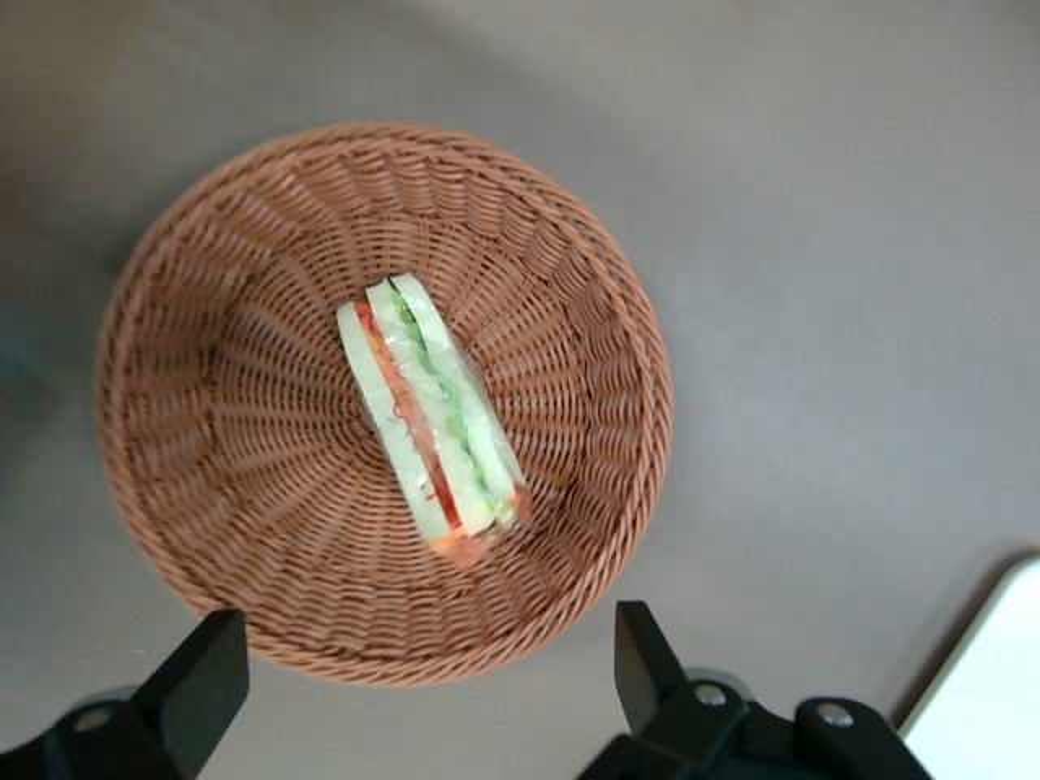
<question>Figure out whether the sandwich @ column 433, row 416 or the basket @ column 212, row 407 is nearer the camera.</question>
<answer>the sandwich</answer>
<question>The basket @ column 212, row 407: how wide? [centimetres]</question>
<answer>roughly 29 centimetres</answer>
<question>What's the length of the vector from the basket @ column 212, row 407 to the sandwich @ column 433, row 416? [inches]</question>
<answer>roughly 6 inches</answer>
